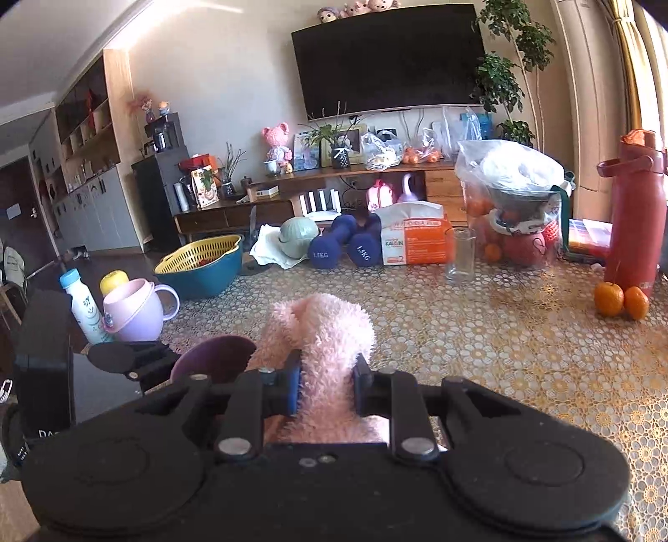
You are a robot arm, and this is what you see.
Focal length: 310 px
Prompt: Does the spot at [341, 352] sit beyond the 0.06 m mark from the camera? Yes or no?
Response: Yes

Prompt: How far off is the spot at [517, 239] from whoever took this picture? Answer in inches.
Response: Approximately 18.0 in

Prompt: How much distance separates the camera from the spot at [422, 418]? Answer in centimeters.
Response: Approximately 6.7 cm

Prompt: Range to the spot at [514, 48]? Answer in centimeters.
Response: Approximately 108.9 cm

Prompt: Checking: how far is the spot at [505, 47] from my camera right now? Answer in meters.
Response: Approximately 1.122 m

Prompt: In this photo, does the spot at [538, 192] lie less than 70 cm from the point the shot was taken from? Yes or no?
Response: Yes

